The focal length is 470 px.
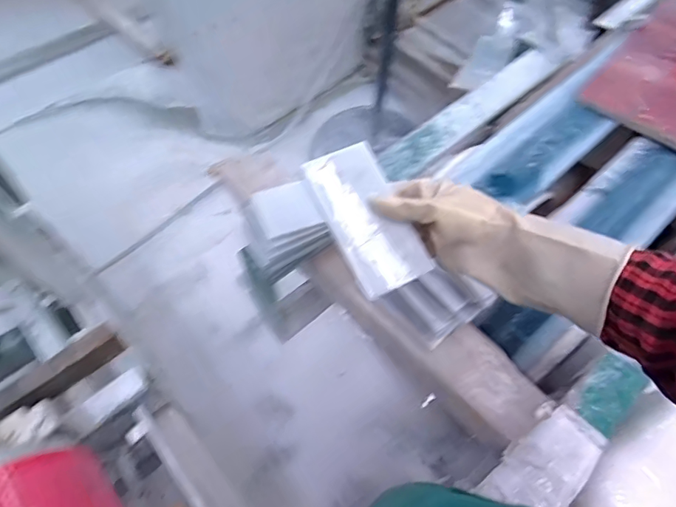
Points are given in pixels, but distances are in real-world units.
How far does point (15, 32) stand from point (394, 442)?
1972 millimetres

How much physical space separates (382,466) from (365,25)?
1.41 meters

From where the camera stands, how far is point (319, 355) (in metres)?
1.23

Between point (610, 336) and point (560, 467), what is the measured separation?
0.20 metres

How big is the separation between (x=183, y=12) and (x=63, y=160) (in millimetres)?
709

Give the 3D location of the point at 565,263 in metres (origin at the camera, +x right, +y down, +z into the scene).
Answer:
(0.188, 0.008, 0.380)

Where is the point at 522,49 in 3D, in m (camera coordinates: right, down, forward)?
(0.364, -0.402, 0.910)

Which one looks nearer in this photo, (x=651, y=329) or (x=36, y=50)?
(x=651, y=329)

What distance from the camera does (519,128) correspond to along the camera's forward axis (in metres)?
0.69

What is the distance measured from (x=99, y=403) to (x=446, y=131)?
714 mm

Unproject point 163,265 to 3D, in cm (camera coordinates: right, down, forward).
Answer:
(-54.7, 3.8, 150.3)

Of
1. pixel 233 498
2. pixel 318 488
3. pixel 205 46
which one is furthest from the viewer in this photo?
pixel 205 46

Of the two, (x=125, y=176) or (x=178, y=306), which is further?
(x=125, y=176)

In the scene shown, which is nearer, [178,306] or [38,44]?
[178,306]

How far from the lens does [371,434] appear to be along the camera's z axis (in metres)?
1.19

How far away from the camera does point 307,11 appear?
4.958 ft

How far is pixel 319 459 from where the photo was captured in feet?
3.86

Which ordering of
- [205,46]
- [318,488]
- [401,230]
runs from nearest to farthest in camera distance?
[401,230] < [318,488] < [205,46]

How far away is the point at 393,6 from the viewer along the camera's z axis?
120.2cm

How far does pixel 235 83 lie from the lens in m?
1.66

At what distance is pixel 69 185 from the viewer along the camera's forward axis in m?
1.76

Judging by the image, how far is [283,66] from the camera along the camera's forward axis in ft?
5.26

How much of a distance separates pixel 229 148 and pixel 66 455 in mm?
1228
